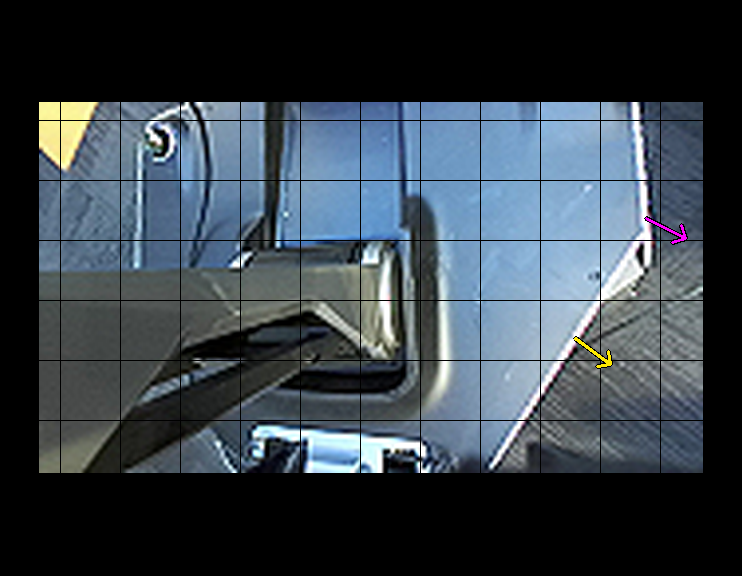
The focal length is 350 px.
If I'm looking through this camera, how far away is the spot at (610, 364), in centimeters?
54.6 cm
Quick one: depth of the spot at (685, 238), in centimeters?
50.8 cm
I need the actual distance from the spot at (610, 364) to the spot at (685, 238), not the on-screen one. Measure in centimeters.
21.7 cm
